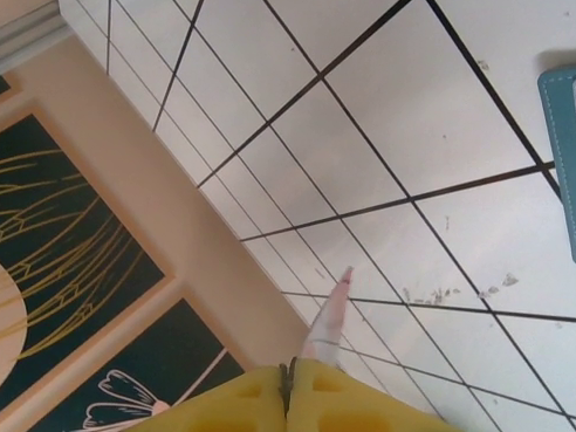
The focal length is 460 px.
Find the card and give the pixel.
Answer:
[328,313]

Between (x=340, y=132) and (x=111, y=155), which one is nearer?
(x=340, y=132)

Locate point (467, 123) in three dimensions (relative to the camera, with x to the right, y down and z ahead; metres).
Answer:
(0.090, -0.046, 0.233)

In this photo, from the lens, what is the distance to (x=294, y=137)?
370mm

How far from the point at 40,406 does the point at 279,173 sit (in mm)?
484

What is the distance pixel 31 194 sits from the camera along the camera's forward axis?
64.3cm

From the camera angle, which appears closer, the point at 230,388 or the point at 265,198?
the point at 230,388

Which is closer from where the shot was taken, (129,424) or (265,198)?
(265,198)

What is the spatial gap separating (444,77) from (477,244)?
4.45 inches

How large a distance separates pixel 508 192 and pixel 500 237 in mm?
37

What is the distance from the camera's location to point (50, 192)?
2.142 ft

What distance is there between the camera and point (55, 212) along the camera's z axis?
2.142 feet

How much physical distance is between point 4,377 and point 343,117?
23.17 inches

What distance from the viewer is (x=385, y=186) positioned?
32.1cm

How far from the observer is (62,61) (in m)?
0.672

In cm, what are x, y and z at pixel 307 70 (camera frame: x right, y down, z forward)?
(1.2, -9.4, 30.2)

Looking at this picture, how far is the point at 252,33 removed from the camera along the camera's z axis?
0.320 m

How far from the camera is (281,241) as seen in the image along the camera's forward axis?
54.9 cm
